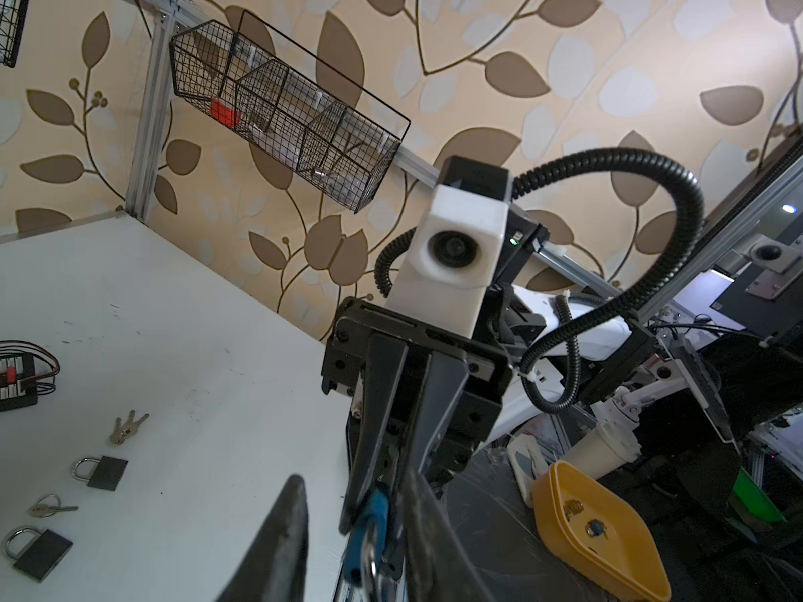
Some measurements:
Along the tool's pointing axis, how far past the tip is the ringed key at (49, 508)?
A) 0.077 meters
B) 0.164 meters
B
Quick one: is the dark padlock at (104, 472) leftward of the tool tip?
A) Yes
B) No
A
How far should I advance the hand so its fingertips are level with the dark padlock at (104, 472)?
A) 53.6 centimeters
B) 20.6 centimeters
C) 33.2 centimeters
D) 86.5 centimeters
B
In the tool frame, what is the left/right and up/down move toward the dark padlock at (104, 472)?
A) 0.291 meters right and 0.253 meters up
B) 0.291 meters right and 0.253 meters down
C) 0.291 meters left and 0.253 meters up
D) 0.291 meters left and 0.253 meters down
D
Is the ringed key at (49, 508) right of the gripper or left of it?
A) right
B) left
B
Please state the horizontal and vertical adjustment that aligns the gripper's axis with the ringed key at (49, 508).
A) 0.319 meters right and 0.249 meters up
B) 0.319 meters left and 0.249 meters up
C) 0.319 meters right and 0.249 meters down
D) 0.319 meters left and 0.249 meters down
D
